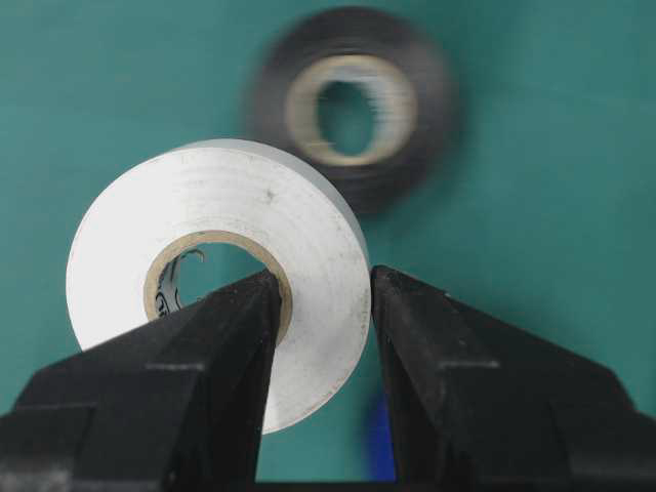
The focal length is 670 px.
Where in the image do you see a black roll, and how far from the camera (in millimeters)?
(354, 103), 232 millimeters

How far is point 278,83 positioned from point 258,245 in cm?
9.4

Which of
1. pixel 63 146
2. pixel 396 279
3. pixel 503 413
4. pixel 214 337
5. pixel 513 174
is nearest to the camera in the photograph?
pixel 503 413

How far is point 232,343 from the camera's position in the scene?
0.098m

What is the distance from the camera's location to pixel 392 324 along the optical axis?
0.383 feet

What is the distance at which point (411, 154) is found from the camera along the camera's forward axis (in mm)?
217

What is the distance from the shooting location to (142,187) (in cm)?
13.2

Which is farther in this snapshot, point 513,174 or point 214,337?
point 513,174

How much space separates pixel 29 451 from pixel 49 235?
0.156 m

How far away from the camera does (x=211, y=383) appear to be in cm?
8.7

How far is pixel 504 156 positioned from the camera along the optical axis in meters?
0.241

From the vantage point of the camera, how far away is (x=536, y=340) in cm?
9.5

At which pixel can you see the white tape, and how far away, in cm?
(217, 269), 22.7 cm

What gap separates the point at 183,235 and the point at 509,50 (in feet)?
0.525

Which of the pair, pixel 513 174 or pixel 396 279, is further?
pixel 513 174

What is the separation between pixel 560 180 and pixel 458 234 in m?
0.043

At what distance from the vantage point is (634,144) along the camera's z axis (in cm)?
24.8

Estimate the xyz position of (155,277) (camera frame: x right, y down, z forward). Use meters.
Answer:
(-0.035, 0.004, 0.137)

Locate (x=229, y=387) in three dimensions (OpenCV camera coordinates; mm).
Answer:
(-14, 19, 98)
